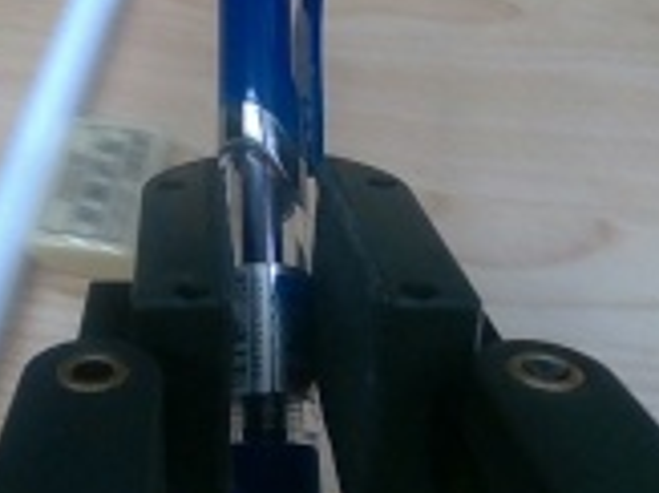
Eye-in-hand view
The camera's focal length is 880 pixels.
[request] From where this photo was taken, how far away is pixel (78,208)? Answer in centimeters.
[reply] That's 17.3 cm.
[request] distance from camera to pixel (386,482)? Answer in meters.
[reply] About 0.082 m from the camera.
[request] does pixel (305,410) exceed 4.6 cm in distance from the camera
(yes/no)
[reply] Yes.
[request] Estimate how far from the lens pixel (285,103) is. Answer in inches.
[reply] Roughly 4.7 in.
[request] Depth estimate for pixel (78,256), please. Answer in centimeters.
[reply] Its depth is about 17.2 cm.
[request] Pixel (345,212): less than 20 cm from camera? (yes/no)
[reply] Yes.
